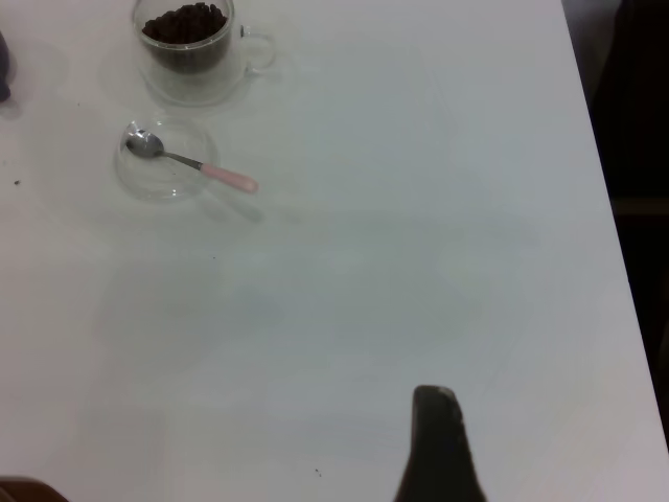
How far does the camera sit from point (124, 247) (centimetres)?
52.2 cm

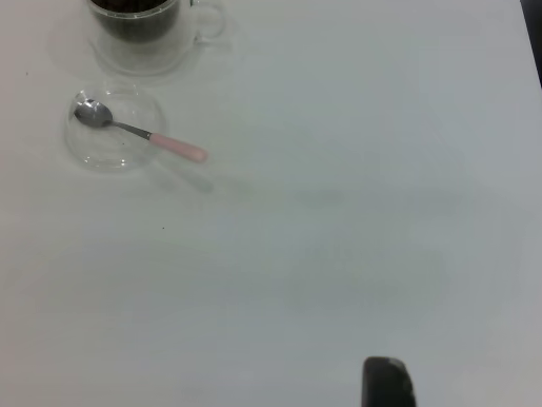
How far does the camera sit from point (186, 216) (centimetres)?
52.8 cm

